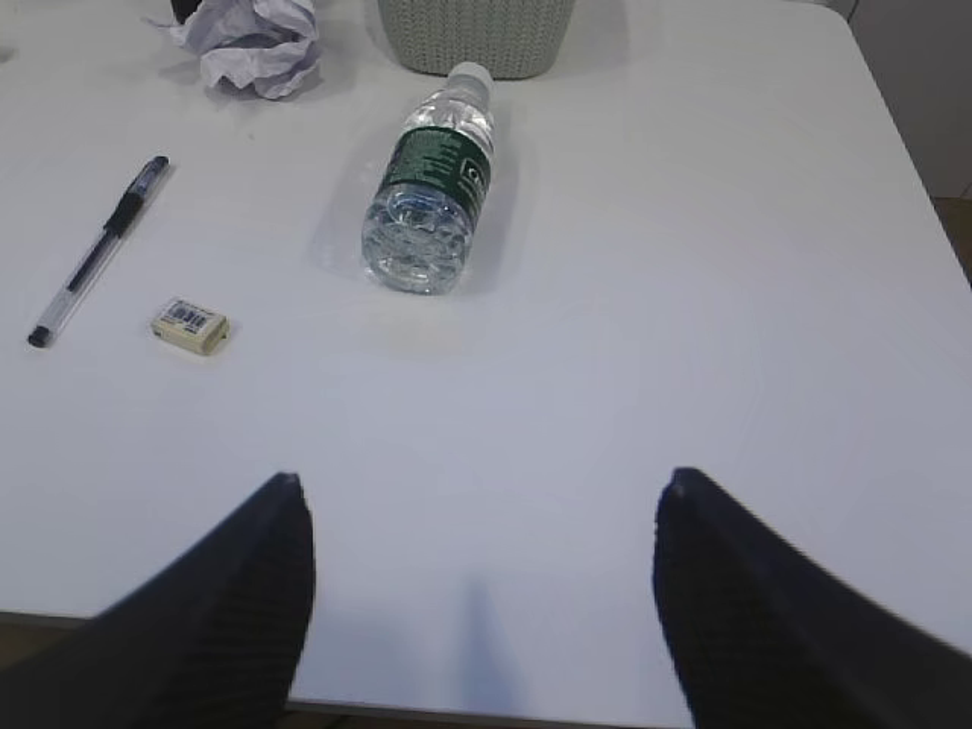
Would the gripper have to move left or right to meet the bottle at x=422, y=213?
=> left
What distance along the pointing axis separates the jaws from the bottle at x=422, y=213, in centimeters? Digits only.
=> 28.7
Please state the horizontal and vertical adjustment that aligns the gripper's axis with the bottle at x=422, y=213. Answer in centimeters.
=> left 2.6, down 3.1
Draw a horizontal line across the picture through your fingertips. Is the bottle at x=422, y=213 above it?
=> yes
